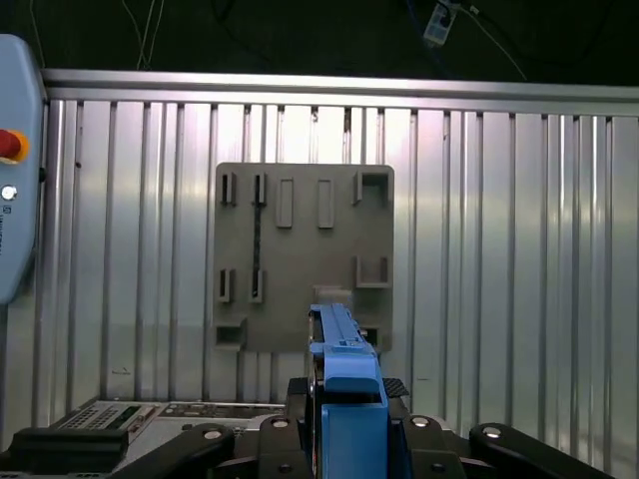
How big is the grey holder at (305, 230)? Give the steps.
Actual size ≈ 21.4 cm
Edges: (301, 350), (304, 164)
Size in pixels = sqrt((304 - 301)^2 + (350 - 164)^2) = 186 px
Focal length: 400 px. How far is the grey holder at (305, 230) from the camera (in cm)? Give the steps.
Distance = focal length * actual size / size in pixels = 400 * 21.4 / 186 = 46.0 cm
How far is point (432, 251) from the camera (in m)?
0.471
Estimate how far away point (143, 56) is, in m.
1.325
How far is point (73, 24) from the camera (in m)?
1.325
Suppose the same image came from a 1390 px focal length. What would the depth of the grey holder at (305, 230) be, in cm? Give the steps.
Distance = focal length * actual size / size in pixels = 1390 * 21.4 / 186 = 159.9 cm
